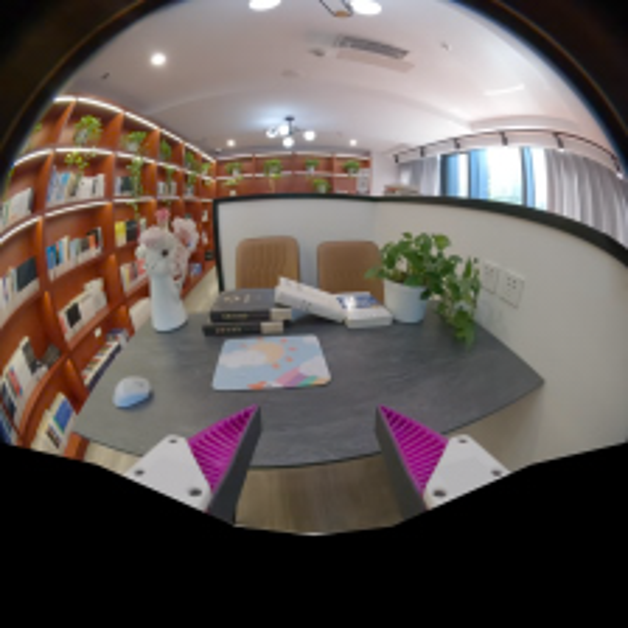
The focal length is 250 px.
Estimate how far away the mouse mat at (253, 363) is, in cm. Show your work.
Actual span ~ 25.3 cm
Endpoints: (216, 366), (322, 360)
Span in pixels = sqrt((322 - 216)**2 + (366 - 360)**2) = 106 px
Distance from the camera = focal length * actual span / span in pixels = 250 * 25.3 / 106 = 59.7 cm
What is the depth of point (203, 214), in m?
3.856
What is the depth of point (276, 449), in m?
0.344
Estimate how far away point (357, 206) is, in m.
1.612
